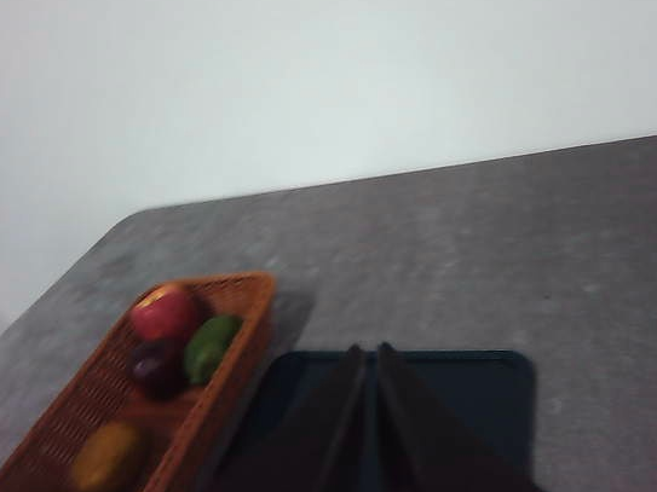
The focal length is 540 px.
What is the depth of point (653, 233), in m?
0.556
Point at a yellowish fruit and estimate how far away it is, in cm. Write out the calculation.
Location: (110, 457)
Opposite edges: (82, 446), (134, 479)
Span in pixels = sqrt((134 - 82)^2 + (479 - 446)^2) = 62 px
Real span: about 5.7 cm
Depth = focal length * real span / span in pixels = 540 * 5.7 / 62 = 49.6 cm
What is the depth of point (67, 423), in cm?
54.5
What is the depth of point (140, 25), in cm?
81.9
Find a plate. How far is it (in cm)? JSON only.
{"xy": [468, 389], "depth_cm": 47.0}
